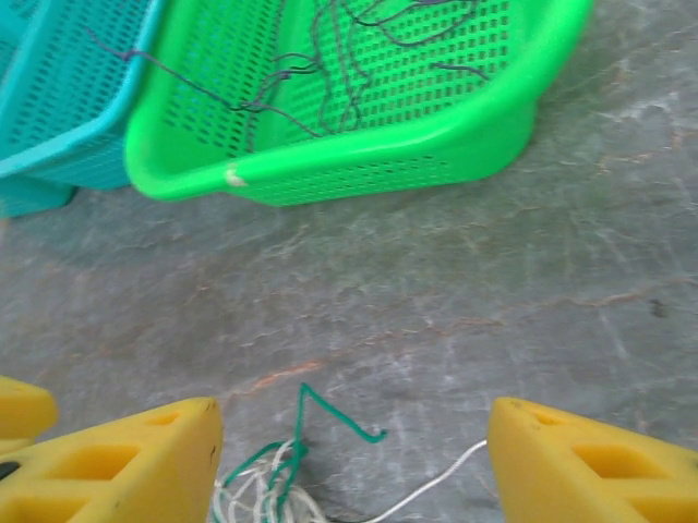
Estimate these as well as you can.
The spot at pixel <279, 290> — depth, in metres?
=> 0.295 m
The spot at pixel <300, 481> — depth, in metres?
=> 0.241 m
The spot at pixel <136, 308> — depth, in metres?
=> 0.373 m
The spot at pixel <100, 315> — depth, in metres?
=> 0.399 m
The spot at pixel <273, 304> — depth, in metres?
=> 0.294 m
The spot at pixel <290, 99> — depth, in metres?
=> 0.344 m
